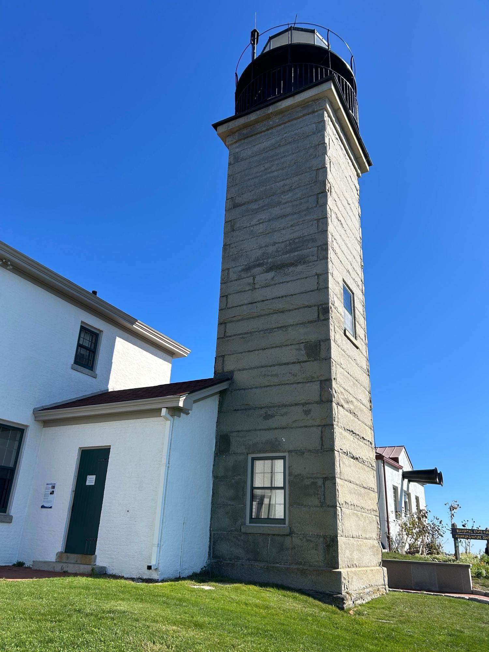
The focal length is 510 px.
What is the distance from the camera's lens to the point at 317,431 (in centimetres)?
1052

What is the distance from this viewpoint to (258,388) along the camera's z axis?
11.7 meters

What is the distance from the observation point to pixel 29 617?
218 inches

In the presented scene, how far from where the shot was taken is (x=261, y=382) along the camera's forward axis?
38.5 ft

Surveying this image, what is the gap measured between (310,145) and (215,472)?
873 centimetres

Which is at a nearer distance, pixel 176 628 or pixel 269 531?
pixel 176 628

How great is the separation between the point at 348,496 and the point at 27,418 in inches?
314

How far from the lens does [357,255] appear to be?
14898mm

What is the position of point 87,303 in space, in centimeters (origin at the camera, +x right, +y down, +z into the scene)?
(-461, -65, 1505)

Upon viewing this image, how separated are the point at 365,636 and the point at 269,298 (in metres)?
7.40

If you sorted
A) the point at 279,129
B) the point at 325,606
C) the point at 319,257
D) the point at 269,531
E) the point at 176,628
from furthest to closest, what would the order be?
the point at 279,129 > the point at 319,257 > the point at 269,531 > the point at 325,606 > the point at 176,628

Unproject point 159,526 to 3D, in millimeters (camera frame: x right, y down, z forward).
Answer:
(-1582, 3723, 9484)

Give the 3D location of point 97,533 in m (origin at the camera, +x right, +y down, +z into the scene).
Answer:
(-3.00, 4.24, 10.46)

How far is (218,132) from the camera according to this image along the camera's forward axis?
1553 cm

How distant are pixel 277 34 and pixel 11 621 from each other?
60.0 feet

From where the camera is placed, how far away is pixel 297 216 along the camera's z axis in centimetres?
1297

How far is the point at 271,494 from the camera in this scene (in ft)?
35.3

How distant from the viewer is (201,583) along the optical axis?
30.4 ft

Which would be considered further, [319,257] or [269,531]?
[319,257]

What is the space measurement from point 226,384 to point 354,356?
3.31 m

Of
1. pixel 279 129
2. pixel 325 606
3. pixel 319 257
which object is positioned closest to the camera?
pixel 325 606

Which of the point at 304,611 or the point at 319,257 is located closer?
the point at 304,611

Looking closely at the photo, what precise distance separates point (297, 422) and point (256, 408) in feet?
3.69
